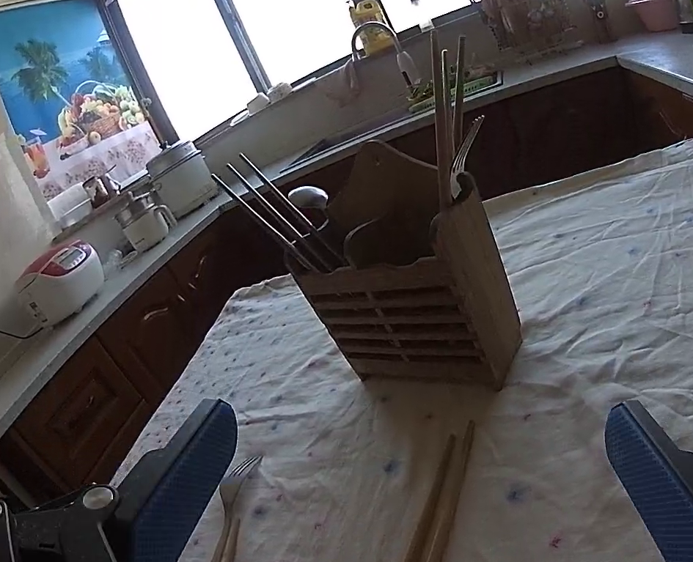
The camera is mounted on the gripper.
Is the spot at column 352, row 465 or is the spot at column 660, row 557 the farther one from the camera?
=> spot at column 352, row 465
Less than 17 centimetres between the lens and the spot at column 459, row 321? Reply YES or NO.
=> NO
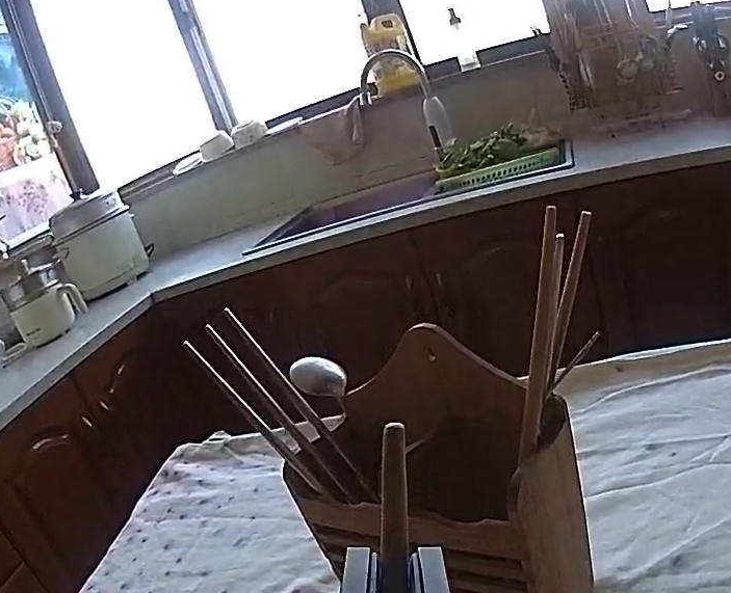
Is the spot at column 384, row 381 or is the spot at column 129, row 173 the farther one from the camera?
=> spot at column 129, row 173
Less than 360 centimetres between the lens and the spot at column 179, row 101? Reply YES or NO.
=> YES
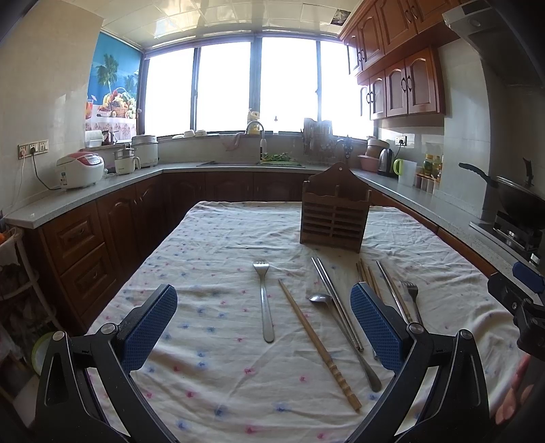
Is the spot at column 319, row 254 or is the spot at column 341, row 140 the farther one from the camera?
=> spot at column 341, row 140
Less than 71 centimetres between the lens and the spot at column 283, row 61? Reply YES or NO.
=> NO
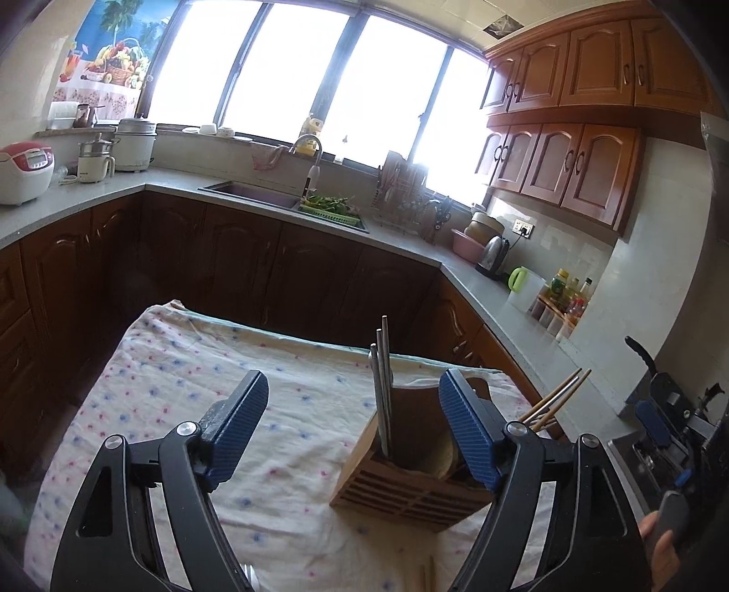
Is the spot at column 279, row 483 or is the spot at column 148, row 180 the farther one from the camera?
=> spot at column 148, row 180
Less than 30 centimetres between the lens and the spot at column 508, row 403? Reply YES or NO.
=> NO
